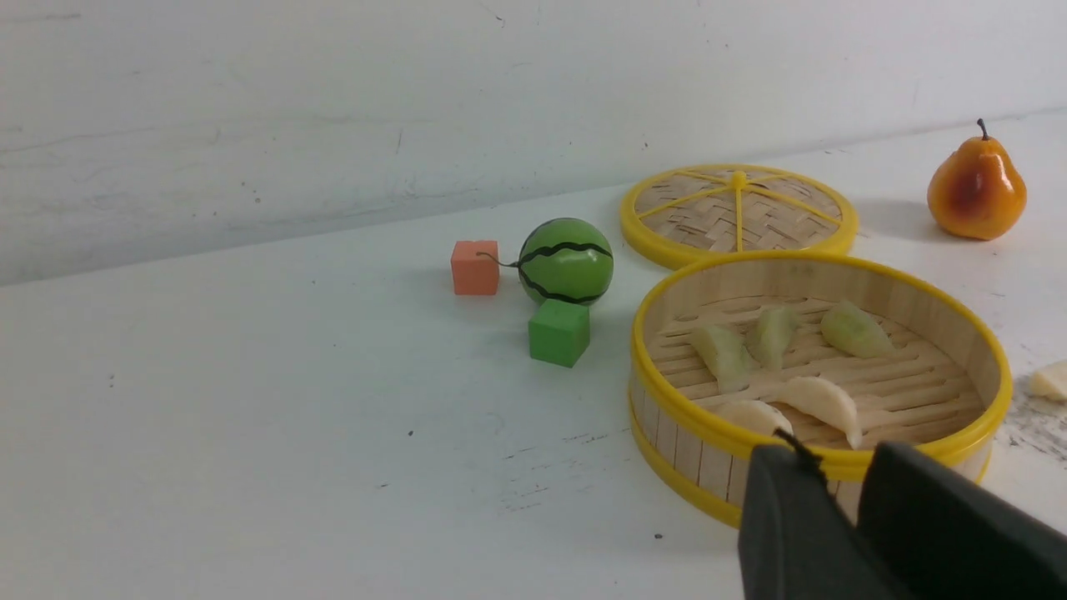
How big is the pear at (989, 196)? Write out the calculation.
True span: about 7.9 cm
Endpoints: (945, 160), (1017, 219)
Span in the image = sqrt((1017 - 945)^2 + (219 - 160)^2) = 93 px
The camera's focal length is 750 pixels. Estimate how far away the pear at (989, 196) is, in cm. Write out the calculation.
Depth = focal length * true span / span in the image = 750 * 7.9 / 93 = 63.7 cm
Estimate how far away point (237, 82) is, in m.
0.680
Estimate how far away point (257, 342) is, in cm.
60.0
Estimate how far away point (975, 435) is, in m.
0.378
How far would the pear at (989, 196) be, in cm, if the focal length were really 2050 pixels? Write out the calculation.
Depth = focal length * true span / span in the image = 2050 * 7.9 / 93 = 174.1 cm
